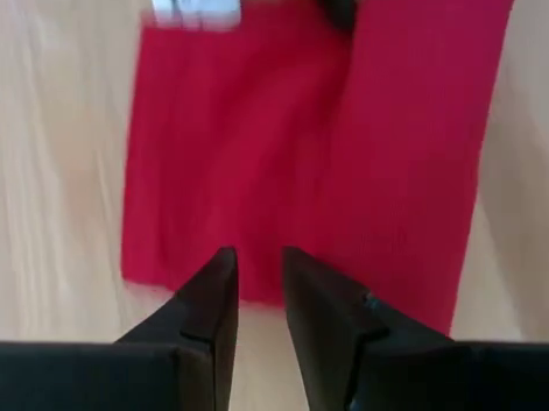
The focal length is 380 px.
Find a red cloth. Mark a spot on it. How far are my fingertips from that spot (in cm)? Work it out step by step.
Where the fingertips would meet: at (259, 271), depth ≈ 11.0 cm
Red cloth: at (305, 141), depth ≈ 12.8 cm
Forward = object depth - fingertip depth = 12.8 - 11.0 = 1.8 cm
Right of the fingertips ≈ 1.7 cm
Down from the fingertips ≈ -4.1 cm
Distance = sqrt(forward^2 + right^2 + down^2) = sqrt(1.8^2 + 1.7^2 + (-4.1)^2) = 4.8 cm
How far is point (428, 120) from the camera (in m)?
0.107
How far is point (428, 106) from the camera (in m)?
0.107
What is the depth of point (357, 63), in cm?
11.3
